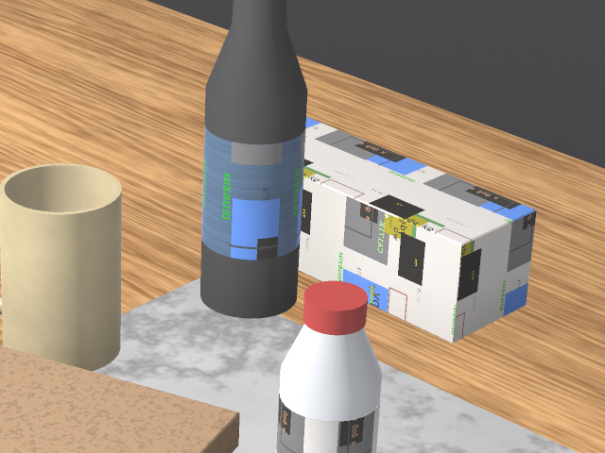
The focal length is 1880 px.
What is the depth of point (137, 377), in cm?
107.0
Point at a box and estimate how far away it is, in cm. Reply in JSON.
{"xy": [411, 235], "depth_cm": 111.9}
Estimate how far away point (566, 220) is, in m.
1.285
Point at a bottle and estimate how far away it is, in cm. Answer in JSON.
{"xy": [330, 377], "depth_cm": 87.9}
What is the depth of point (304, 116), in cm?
110.4
